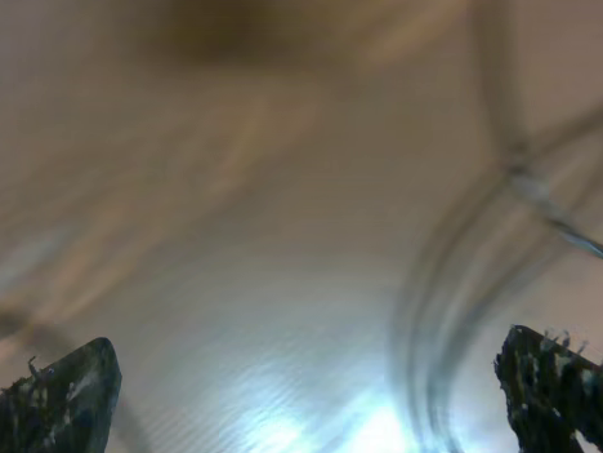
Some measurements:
Prompt: How much distance separates the camera from the spot at (380, 368)?
Response: 26.2 cm

Prompt: Please compute the straight-line distance between the spot at (380, 368) and the spot at (57, 110).
Response: 25.3 cm

Prompt: The spot at (106, 280) — depth?
Response: 25.5 cm

Prompt: How far does the spot at (21, 354) lie from the point of view of this shot?
Response: 25.7 cm

Prompt: Give me the direct distance from the spot at (514, 124) to the spot at (21, 354).
Response: 33.6 cm

Prompt: Find the depth of the spot at (324, 395).
Response: 26.2 cm

